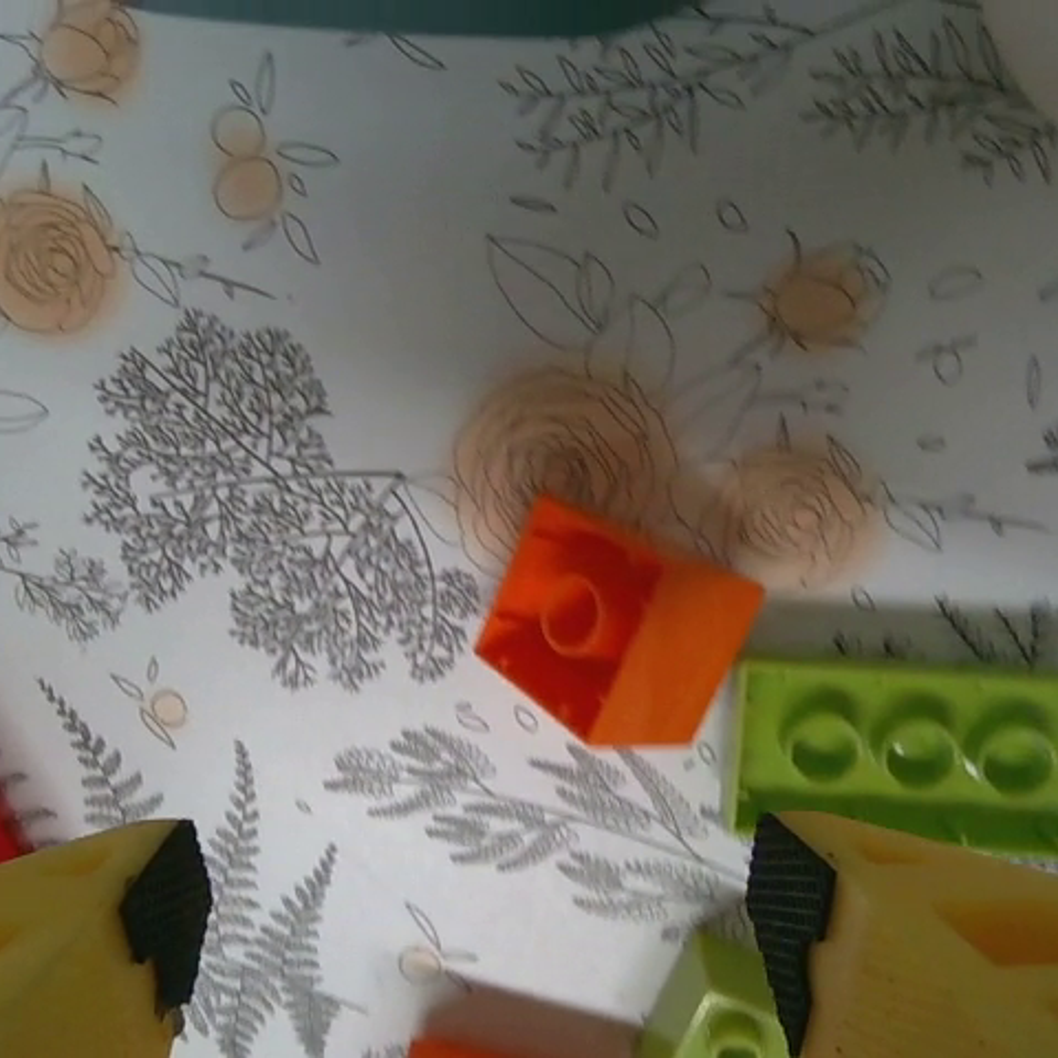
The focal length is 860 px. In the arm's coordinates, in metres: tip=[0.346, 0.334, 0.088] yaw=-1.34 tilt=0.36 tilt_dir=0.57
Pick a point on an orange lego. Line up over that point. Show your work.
Orange lego: pixel (622, 633)
Going straight down, the gripper lands at: (515, 707)
Offset right in the picture ≈ 0.018 m
Offset up in the picture ≈ 0.014 m
Picture right, in the arm's axes = (cos(yaw), sin(yaw)) = (cos(-1.34), sin(-1.34)) = (0.229, -0.973)
Picture up, in the arm's axes = (-sin(yaw), cos(yaw)) = (0.973, 0.229)
Move = offset right × picture right + offset up × picture up = 0.018 × (0.229, -0.973) + 0.014 × (0.973, 0.229) = (0.018, -0.014) m
New position = tip + move = (0.346, 0.334) + (0.018, -0.014) = (0.364, 0.320) m
Length of the move = √(0.018² + (-0.014)²) = 0.023 m
Lined up before the move (within 0.02 m)? 0.023 ≥ 0.02, so no
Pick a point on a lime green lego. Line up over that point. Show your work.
Lime green lego: pixel (999, 761)
Going straight down, the gripper lands at: (515, 707)
Offset right in the picture ≈ 0.084 m
Offset up in the picture ≈ -0.011 m
Picture right, in the arm's axes = (cos(yaw), sin(yaw)) = (cos(-1.34), sin(-1.34)) = (0.229, -0.973)
Picture up, in the arm's axes = (-sin(yaw), cos(yaw)) = (0.973, 0.229)
Move = offset right × picture right + offset up × picture up = 0.084 × (0.229, -0.973) + (-0.011) × (0.973, 0.229) = (0.009, -0.084) m
New position = tip + move = (0.346, 0.334) + (0.009, -0.084) = (0.355, 0.250) m
Length of the move = √(0.009² + (-0.084)²) = 0.084 m
Lined up before the move (within 0.02 m)? 0.084 ≥ 0.02, so no
